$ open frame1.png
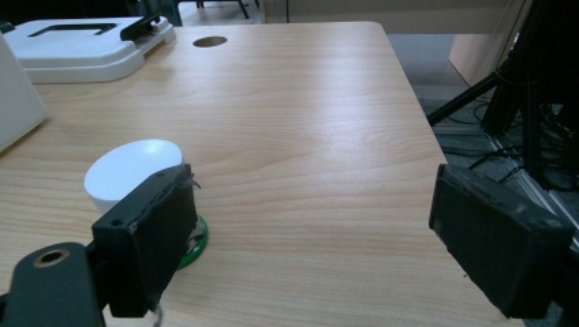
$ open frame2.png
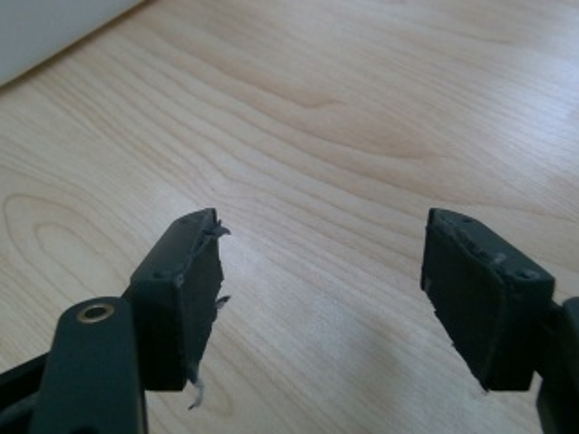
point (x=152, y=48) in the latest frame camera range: 208 mm
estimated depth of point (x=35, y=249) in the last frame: 147 mm
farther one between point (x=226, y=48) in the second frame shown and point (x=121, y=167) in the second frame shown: point (x=226, y=48) in the second frame shown
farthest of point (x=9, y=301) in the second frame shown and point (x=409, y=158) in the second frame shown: point (x=409, y=158) in the second frame shown
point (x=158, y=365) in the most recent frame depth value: 72 mm
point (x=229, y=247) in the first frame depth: 154 mm
